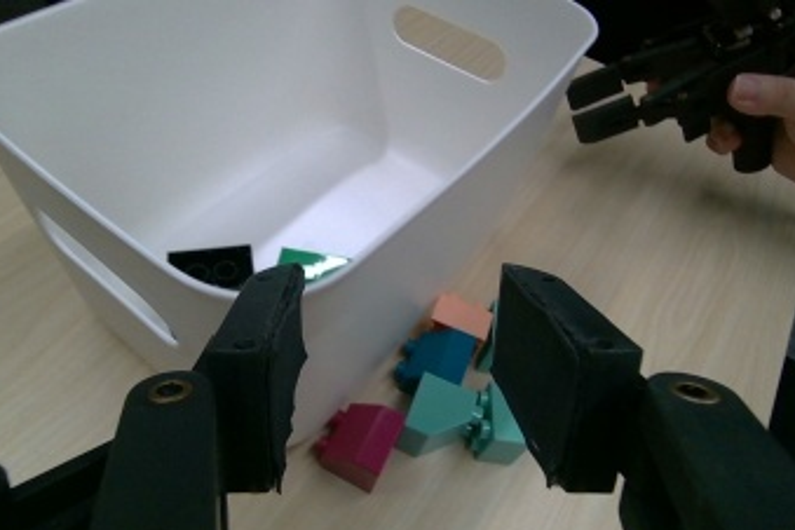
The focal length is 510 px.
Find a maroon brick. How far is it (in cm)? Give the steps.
Pixel: (359, 442)
Endpoints: (337, 477), (374, 404)
Span in pixels = √((374 − 337)² + (477 − 404)²) = 82 px
True span ≈ 4.1 cm
Distance = focal length × true span ÷ span in pixels = 510 × 4.1 ÷ 82 = 25.5 cm
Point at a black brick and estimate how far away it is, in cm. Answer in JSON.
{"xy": [212, 266], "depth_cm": 29.0}
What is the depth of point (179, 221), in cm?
32.9
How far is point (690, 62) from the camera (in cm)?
36.0
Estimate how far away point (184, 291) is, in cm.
13.8
